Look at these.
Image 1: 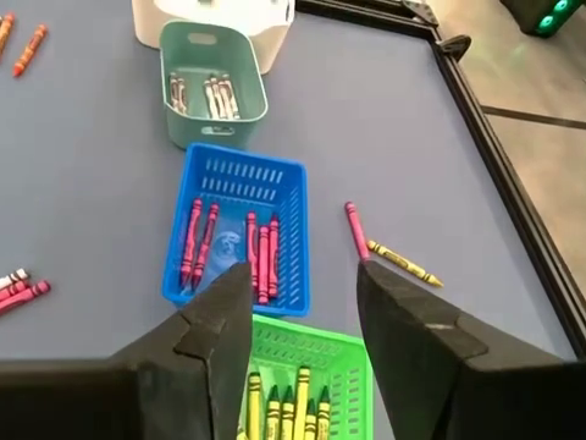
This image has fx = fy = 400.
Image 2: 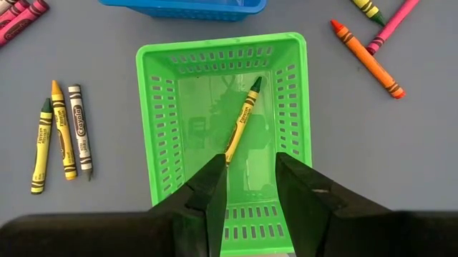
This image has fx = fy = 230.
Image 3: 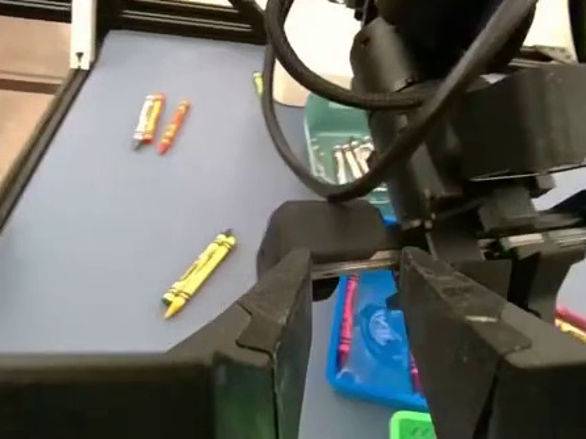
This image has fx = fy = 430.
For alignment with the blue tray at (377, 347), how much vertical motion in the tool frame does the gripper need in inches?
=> 7.1 inches down
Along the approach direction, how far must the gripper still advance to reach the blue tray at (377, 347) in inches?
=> 7.5 inches
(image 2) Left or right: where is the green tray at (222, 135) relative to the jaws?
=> Left
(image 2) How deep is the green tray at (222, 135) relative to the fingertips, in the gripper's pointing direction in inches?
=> 4.0 inches
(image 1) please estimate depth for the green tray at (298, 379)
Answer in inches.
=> 12.6 inches
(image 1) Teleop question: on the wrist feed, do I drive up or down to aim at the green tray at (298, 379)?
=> Down
